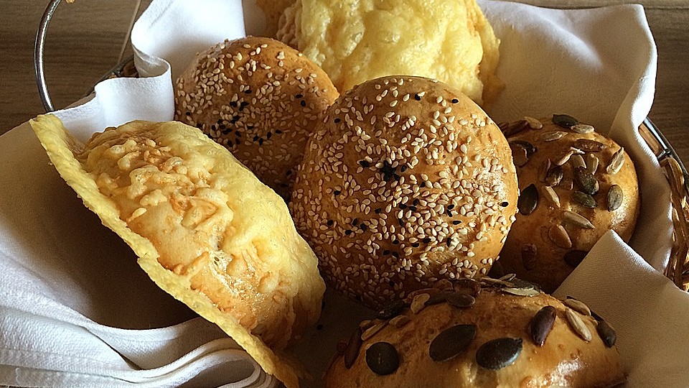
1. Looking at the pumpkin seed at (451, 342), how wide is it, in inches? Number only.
0.3
